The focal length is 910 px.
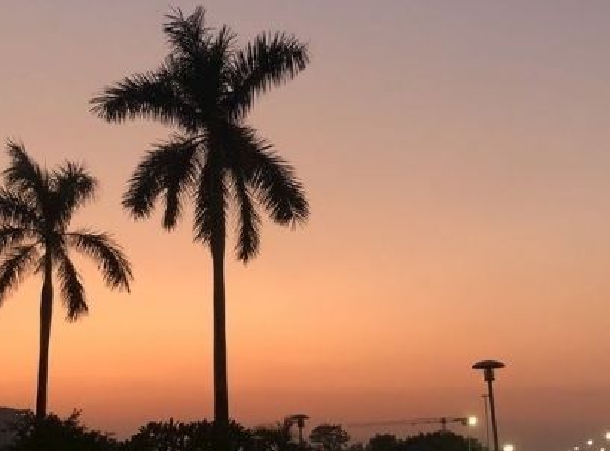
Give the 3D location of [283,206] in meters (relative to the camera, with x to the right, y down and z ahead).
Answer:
(-0.73, -0.65, 30.22)

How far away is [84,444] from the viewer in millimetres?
35332

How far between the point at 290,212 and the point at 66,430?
13095 mm

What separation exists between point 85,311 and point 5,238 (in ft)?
16.6

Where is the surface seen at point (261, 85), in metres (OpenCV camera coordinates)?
(-1.51, -4.79, 30.96)

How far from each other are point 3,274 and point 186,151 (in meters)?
15.2

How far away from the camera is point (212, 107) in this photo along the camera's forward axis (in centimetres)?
3035

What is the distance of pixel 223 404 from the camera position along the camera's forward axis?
28.2 meters

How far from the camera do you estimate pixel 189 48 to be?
101 ft

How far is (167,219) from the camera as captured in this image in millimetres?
30931

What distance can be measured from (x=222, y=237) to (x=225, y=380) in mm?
4558

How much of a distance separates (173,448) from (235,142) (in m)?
14.5

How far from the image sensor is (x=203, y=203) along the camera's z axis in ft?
98.0

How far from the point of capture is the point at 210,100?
30.3 meters

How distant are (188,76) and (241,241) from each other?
5.85m

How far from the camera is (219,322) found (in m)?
29.0

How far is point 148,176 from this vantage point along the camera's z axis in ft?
99.6

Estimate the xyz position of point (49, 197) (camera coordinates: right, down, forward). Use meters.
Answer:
(-11.70, -1.30, 41.44)
